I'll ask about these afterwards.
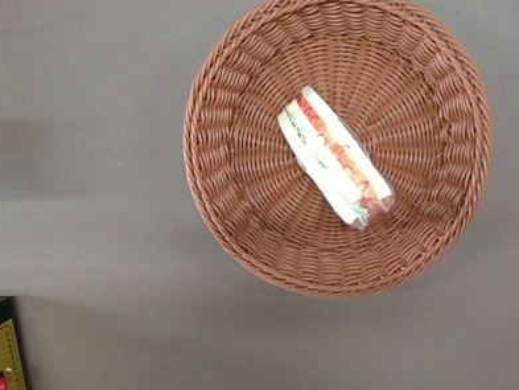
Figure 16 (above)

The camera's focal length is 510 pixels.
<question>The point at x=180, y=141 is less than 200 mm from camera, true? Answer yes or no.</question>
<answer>No</answer>
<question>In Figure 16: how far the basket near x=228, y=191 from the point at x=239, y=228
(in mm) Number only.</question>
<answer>40</answer>
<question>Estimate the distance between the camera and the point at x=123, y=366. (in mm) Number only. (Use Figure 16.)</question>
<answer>620</answer>
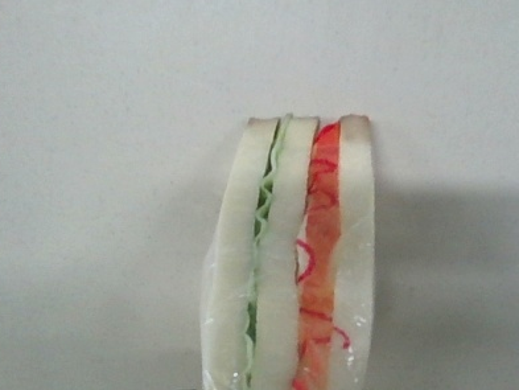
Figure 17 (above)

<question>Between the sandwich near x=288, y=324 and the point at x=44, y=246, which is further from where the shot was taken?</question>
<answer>point at x=44, y=246</answer>
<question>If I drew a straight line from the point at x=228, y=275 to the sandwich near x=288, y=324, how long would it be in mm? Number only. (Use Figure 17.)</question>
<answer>22</answer>
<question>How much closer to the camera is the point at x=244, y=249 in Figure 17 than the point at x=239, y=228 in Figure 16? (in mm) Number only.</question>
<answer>387</answer>
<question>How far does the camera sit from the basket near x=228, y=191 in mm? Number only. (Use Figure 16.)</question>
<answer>542</answer>
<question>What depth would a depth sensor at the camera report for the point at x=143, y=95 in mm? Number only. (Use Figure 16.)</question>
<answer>563</answer>
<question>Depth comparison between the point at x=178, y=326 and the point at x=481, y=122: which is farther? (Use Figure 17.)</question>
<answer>point at x=178, y=326</answer>
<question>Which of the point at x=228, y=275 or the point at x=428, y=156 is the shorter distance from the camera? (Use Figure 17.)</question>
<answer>point at x=228, y=275</answer>
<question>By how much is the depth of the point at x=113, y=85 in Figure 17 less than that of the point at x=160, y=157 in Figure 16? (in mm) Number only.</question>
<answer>366</answer>
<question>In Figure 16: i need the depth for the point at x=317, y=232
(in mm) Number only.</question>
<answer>548</answer>
